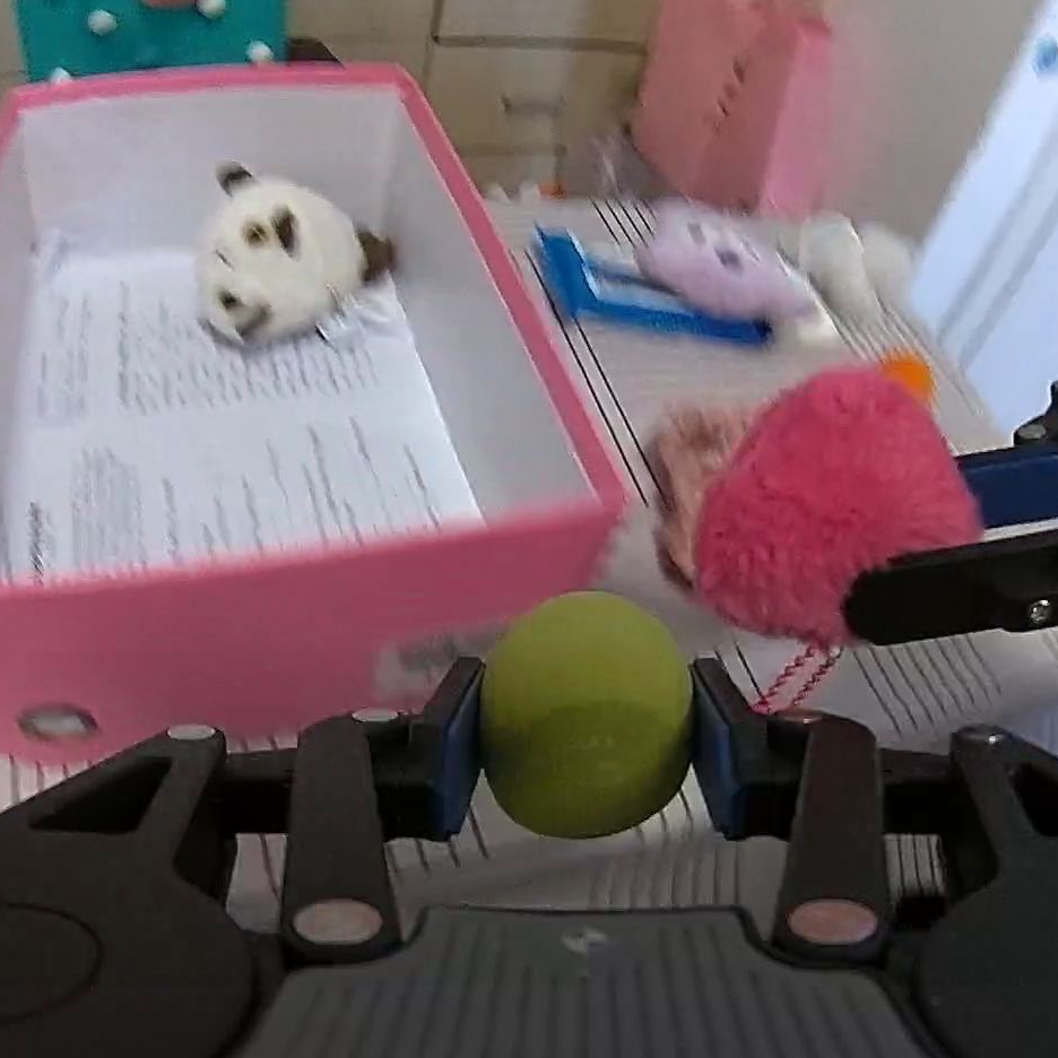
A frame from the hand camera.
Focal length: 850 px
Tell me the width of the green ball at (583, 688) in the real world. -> about 3.4 centimeters
